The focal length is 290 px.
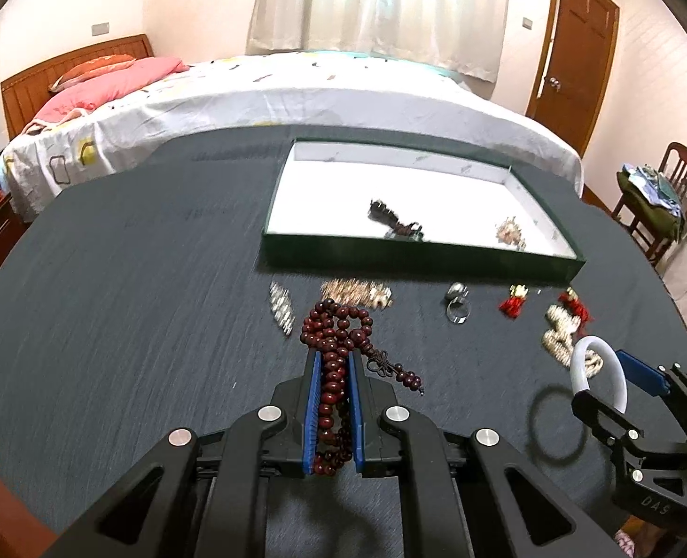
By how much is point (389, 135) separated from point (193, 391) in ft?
1.751

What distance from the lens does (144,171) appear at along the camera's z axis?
1.134ft

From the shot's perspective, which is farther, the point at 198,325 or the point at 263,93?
the point at 263,93

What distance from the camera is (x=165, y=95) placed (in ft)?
1.786

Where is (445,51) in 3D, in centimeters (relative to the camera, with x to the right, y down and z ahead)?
(65.8, -145.3, 133.5)

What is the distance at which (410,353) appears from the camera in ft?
0.611

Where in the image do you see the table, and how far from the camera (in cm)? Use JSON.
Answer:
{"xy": [123, 313], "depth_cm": 18.2}

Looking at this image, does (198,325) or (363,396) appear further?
(198,325)

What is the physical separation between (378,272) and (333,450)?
0.157 metres

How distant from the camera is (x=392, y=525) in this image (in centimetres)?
11.0

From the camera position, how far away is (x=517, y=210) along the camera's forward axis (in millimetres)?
340

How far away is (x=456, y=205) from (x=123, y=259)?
1.209 feet

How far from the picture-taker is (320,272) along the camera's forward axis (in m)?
0.228

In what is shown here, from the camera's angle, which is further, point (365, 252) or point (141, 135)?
point (141, 135)

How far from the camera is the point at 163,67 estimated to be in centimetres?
94.5

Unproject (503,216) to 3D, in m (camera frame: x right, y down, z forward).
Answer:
(0.203, -0.080, 0.322)

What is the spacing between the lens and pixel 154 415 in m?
0.136

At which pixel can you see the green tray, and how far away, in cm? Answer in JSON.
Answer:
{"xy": [409, 261], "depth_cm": 22.6}

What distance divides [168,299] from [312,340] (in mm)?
145
